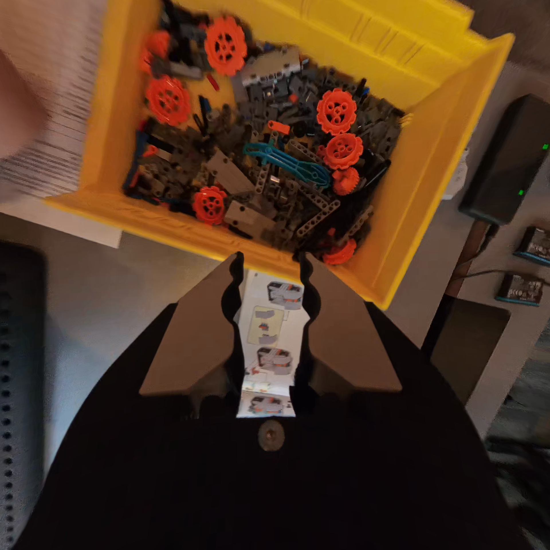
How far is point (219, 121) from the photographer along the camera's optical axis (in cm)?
24.0

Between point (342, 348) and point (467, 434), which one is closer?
point (467, 434)

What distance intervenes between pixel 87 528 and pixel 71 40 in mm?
364

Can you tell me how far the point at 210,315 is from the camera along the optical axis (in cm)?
8.8

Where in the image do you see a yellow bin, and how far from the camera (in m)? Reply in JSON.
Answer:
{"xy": [431, 125], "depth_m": 0.209}

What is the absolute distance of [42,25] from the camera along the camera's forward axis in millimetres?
217

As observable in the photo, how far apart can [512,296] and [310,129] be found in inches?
13.59

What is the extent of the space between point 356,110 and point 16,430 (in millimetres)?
557

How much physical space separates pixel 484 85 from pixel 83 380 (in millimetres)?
512

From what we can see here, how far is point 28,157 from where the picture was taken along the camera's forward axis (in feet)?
0.791

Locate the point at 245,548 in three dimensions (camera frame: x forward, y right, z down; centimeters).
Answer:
(3.7, -0.5, 4.4)

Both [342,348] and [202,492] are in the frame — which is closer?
[202,492]

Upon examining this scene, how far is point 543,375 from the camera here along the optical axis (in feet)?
4.236

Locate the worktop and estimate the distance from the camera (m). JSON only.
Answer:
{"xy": [104, 282], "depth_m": 0.278}

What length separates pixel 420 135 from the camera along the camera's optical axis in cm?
21.9

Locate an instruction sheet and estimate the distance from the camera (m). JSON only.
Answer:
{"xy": [267, 327], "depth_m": 0.306}

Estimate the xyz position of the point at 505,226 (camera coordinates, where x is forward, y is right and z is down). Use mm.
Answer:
(301, 301, -63)

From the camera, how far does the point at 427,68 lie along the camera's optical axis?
0.199 m

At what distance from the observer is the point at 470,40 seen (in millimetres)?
168

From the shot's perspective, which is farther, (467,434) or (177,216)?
(177,216)
